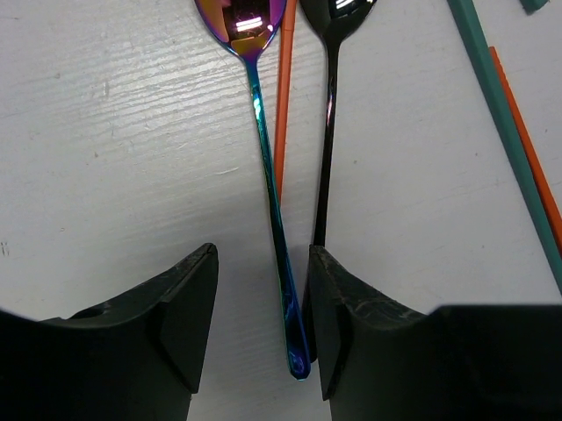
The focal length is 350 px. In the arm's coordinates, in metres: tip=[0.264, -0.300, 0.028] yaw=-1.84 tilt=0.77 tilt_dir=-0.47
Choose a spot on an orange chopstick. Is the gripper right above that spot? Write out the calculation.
Orange chopstick: pixel (283, 96)
Where the gripper would land: (257, 244)
Gap right in the image ~ 0.011 m
Gap up in the image ~ 0.067 m
Image right, in the arm's axes = (cos(yaw), sin(yaw)) = (cos(-1.84), sin(-1.84)) = (-0.266, -0.964)
Image up, in the arm's axes = (-sin(yaw), cos(yaw)) = (0.964, -0.266)
Move = gap right * image right + gap up * image up = 0.011 * (-0.266, -0.964) + 0.067 * (0.964, -0.266) = (0.062, -0.028) m
New position = tip + move = (0.264, -0.300) + (0.062, -0.028) = (0.326, -0.328) m
Distance to move = sqrt(0.062**2 + (-0.028)**2) = 0.068 m
Lined up (within 0.02 m)? 0.068 >= 0.02, so no
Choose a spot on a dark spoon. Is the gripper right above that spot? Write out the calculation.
Dark spoon: pixel (327, 158)
Where the gripper would land: (257, 244)
Gap right in the image ~ 0.033 m
Gap up in the image ~ 0.040 m
Image right, in the arm's axes = (cos(yaw), sin(yaw)) = (cos(-1.84), sin(-1.84)) = (-0.266, -0.964)
Image up, in the arm's axes = (-sin(yaw), cos(yaw)) = (0.964, -0.266)
Move = gap right * image right + gap up * image up = 0.033 * (-0.266, -0.964) + 0.040 * (0.964, -0.266) = (0.030, -0.042) m
New position = tip + move = (0.264, -0.300) + (0.030, -0.042) = (0.294, -0.342) m
Distance to move = sqrt(0.030**2 + (-0.042)**2) = 0.052 m
Lined up (within 0.02 m)? 0.052 >= 0.02, so no
